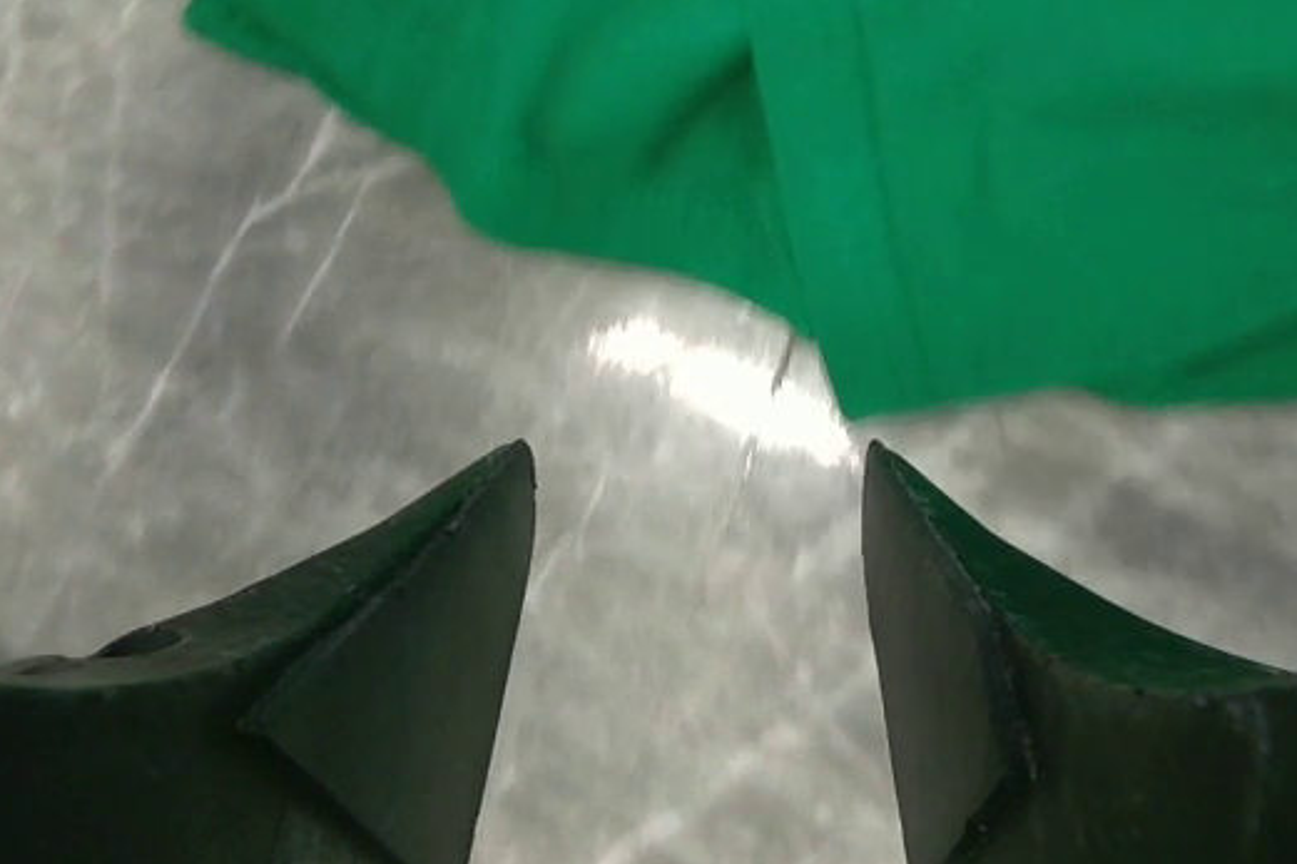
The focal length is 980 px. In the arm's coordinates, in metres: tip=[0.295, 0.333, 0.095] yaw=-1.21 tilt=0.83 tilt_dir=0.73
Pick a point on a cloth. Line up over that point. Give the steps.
Cloth: pixel (1026, 70)
Going straight down, the gripper lands at: (842, 392)
Error right in the picture ≈ 0.043 m
Error up in the picture ≈ 0.063 m
Picture right, in the arm's axes = (cos(yaw), sin(yaw)) = (cos(-1.21), sin(-1.21)) = (0.353, -0.936)
Picture up, in the arm's axes = (-sin(yaw), cos(yaw)) = (0.936, 0.353)
Move = error right × picture right + error up × picture up = 0.043 × (0.353, -0.936) + 0.063 × (0.936, 0.353) = (0.074, -0.018) m
New position = tip + move = (0.295, 0.333) + (0.074, -0.018) = (0.369, 0.315) m
Distance to move = √(0.074² + (-0.018)²) = 0.076 m
Already lined up (within 0.02 m)? 0.076 ≥ 0.02, so no
